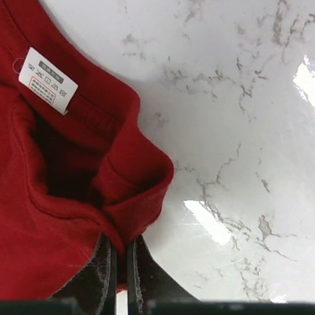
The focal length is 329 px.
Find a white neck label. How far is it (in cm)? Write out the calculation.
Pixel: (47, 80)
Edge pixels: (23, 62), (70, 100)
Size in the image = sqrt((70 - 23)^2 + (100 - 62)^2) = 60 px
Actual size: about 2.7 cm
Depth = focal length * actual size / size in the image = 329 * 2.7 / 60 = 14.8 cm
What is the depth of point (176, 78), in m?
0.135
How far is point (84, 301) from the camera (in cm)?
7.5
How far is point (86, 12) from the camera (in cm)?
13.5
